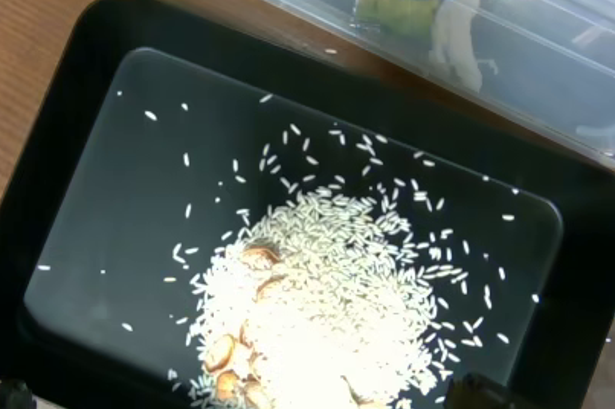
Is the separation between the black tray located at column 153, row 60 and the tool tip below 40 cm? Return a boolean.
true

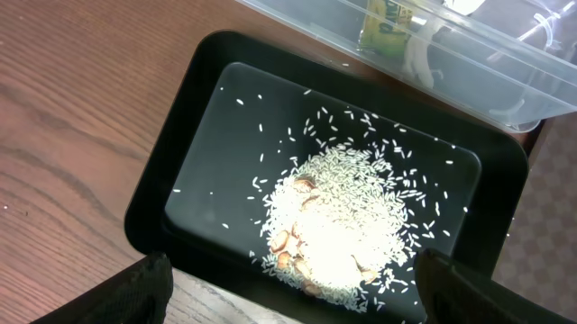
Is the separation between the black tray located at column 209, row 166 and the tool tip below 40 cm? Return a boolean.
true

